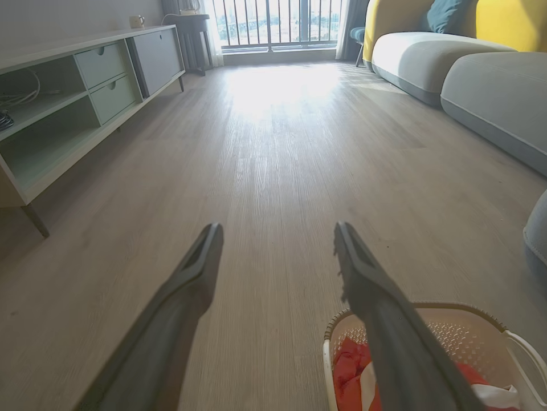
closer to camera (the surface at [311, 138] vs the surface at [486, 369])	The surface at [486, 369].
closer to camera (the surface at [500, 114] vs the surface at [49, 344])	The surface at [49, 344].
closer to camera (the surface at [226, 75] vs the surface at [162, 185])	The surface at [162, 185].
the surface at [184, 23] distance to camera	270 centimeters.
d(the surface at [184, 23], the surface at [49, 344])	296 centimeters.
